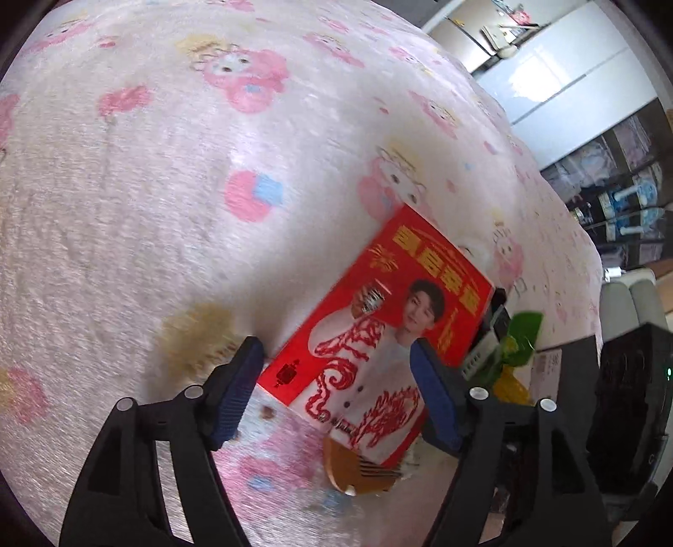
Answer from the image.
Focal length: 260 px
<question>What's the z-distance of the surface at (417,314) from the camera (centimeters)? Spell it out.</question>
<answer>thirteen centimetres</answer>
<question>From the surface at (417,314), how far is the surface at (458,434) (centimeters)? Spell it out.</question>
<answer>eight centimetres</answer>
<question>does the surface at (403,289) sit closer to the lens than the surface at (460,381) does
Reply YES or NO.</question>
<answer>NO</answer>
<question>Report the depth value at the surface at (390,328). Answer in centimeters. Spell it out.</question>
<answer>thirteen centimetres</answer>
<question>Determine whether the surface at (458,434) is positioned at a distance of less than 10 centimetres from the camera. Reply YES or NO.</question>
<answer>YES</answer>
<question>Checking: how far is the surface at (390,328) from the surface at (198,396) (centimeters)? Spell it out.</question>
<answer>nine centimetres</answer>
<question>Let me know the depth of the surface at (483,415). Answer in centimeters. Spell it out.</question>
<answer>six centimetres</answer>
<question>Let me know whether the surface at (198,396) is farther from the camera than 9 centimetres. Reply YES or NO.</question>
<answer>NO</answer>
